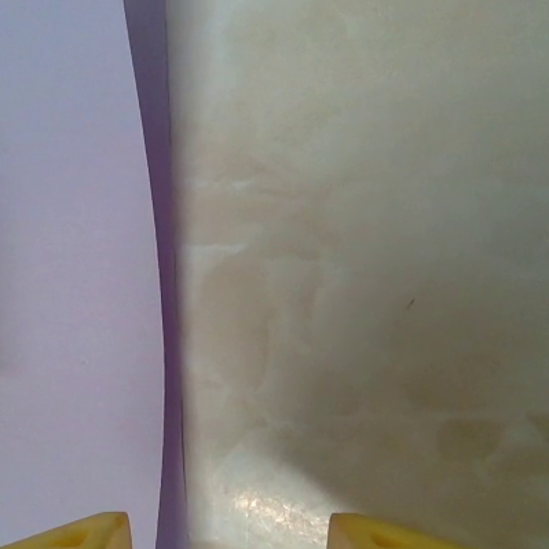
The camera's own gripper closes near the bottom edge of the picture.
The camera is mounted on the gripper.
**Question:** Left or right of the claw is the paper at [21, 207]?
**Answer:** Left.

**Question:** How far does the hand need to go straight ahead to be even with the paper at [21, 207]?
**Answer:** 0.082m.

